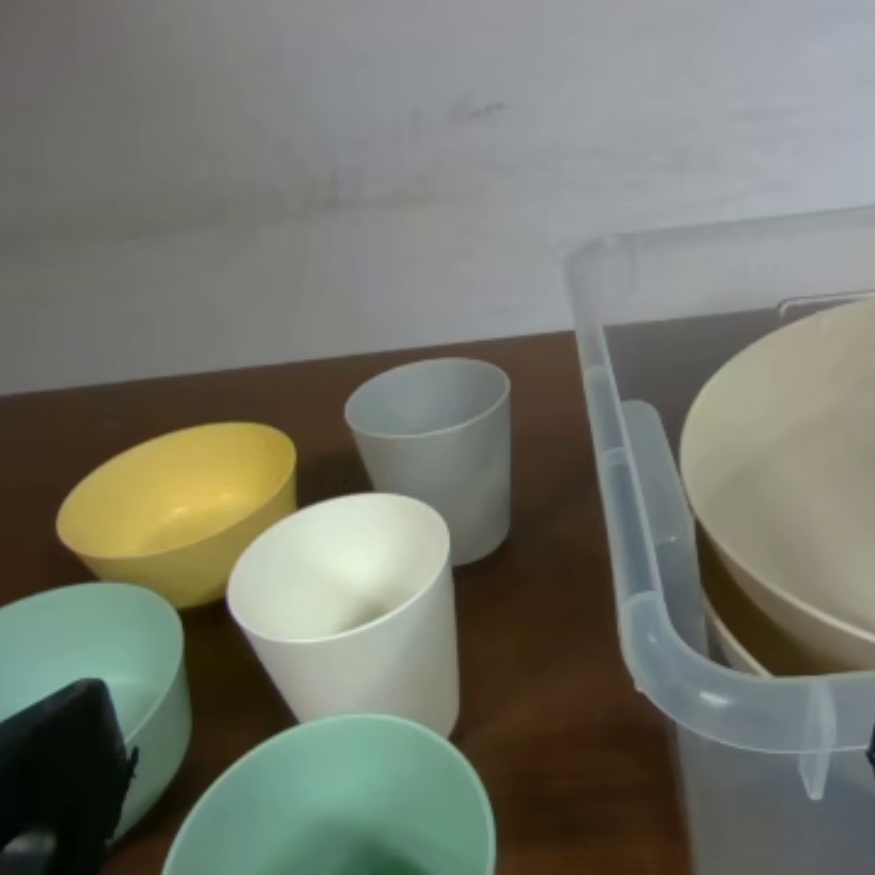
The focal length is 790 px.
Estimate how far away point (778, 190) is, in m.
0.569
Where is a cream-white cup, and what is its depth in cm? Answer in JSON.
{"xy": [341, 579], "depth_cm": 30.9}
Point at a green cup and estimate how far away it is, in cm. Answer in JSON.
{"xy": [351, 800], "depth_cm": 21.4}
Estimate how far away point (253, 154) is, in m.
0.562
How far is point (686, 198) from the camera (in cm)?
57.3
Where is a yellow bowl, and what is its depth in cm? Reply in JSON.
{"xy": [161, 518], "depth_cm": 44.3}
